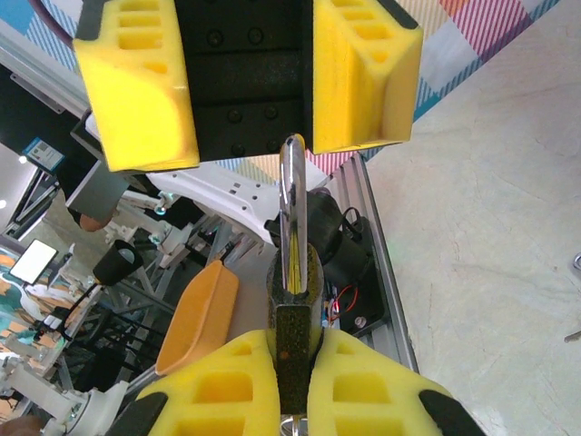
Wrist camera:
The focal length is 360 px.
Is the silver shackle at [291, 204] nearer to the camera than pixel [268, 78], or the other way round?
the silver shackle at [291, 204]
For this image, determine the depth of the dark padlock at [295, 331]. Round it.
7 cm
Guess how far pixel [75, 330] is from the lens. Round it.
284 cm
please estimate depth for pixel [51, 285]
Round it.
312 cm
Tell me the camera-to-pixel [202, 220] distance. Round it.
135 cm
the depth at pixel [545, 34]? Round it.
49 cm
